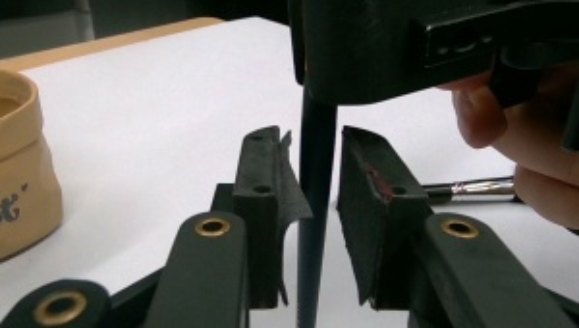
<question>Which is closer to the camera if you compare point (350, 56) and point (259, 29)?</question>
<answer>point (350, 56)</answer>
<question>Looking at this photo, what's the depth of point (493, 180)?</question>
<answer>11.0 inches</answer>
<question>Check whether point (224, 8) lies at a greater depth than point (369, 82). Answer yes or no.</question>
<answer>yes</answer>
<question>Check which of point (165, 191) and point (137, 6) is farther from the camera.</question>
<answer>point (137, 6)</answer>
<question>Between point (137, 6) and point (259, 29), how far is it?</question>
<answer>67.0 inches</answer>
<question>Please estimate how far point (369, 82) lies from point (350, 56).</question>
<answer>0.2 inches</answer>
